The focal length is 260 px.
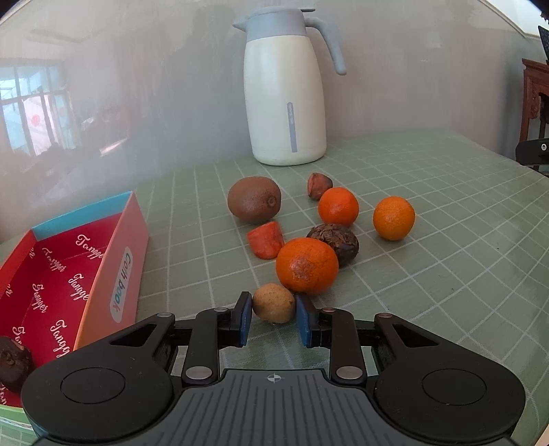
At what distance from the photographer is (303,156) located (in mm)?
377

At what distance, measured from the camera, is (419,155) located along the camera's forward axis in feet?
1.27

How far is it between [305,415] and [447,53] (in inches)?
32.65

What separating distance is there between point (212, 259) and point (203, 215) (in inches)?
3.44

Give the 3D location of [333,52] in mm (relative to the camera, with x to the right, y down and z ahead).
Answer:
(93, -292, 321)

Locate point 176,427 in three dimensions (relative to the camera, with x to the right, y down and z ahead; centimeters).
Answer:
(-2.0, 4.0, 4.0)

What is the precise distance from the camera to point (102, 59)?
296 mm

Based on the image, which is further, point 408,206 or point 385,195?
point 385,195

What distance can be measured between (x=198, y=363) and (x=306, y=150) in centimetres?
35.9

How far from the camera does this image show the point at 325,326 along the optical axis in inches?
3.89

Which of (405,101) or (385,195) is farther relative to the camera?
(405,101)

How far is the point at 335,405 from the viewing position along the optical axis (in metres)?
0.05

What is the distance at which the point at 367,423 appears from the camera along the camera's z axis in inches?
1.63

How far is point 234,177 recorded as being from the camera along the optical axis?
0.38 meters

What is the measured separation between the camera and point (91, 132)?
0.36 m

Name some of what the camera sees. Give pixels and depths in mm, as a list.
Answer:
- tangerine (306, 266): 151 mm
- red box (124, 247): 180 mm
- small tan fruit (273, 303): 134 mm

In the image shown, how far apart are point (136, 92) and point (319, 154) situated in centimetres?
34.3

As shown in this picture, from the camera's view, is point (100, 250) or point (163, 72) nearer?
point (100, 250)
